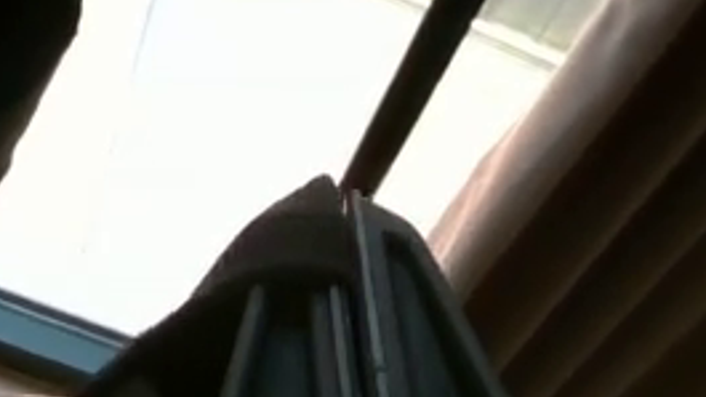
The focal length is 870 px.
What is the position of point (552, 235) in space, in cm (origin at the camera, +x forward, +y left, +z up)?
(83.1, -18.9, -3.7)

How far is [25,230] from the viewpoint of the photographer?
1466 millimetres

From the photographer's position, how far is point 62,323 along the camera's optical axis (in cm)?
140.4

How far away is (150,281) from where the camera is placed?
4.813 ft

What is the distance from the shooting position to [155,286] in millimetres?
1467

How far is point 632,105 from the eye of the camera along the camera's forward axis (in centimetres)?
74.8

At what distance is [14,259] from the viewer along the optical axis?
1428mm

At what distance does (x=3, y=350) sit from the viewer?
1326 millimetres

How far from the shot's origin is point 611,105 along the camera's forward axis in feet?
2.444

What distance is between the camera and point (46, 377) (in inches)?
53.04

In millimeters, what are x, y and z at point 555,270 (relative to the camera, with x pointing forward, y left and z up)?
(849, -196, -71)

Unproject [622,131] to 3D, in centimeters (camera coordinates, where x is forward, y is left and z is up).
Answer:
(76.3, -23.0, 5.5)
